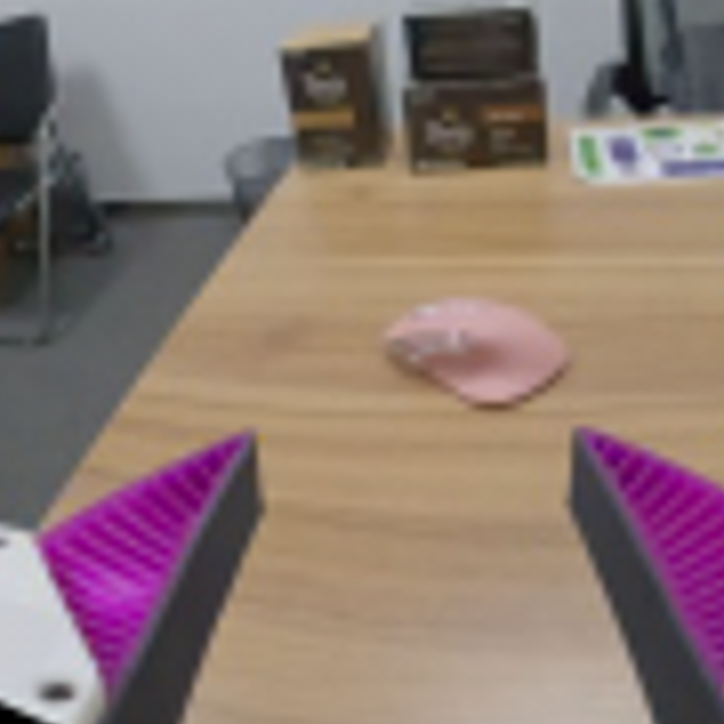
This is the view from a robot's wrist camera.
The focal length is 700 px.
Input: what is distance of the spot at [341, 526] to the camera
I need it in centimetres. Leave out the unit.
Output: 40.1
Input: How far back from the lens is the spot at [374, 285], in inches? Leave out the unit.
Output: 23.1
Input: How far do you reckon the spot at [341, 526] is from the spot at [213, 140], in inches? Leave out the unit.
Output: 80.3
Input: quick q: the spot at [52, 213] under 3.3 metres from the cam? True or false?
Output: true
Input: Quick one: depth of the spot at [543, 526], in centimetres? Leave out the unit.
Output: 37.7
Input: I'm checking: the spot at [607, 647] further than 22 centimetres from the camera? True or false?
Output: true
